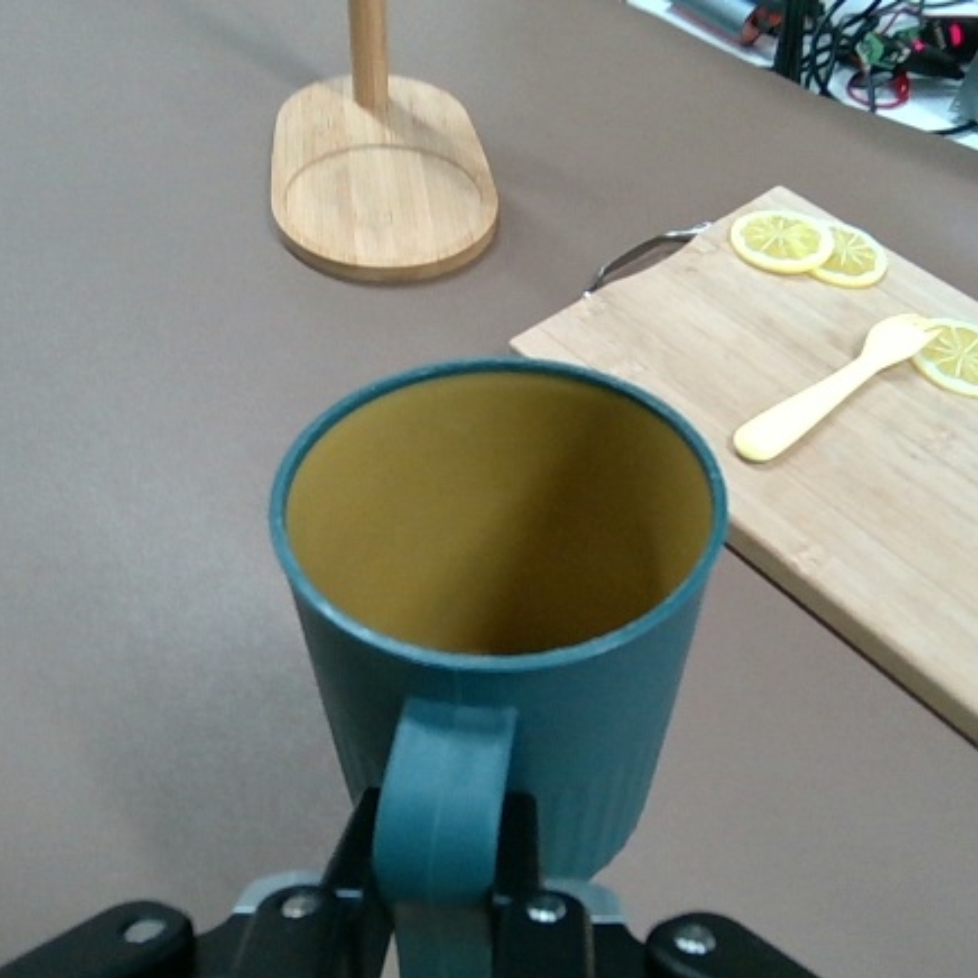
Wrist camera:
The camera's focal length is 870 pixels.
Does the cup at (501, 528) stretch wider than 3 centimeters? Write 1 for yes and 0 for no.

1

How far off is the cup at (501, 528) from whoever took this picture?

19.4 centimeters

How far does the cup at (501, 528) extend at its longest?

10.5 centimeters

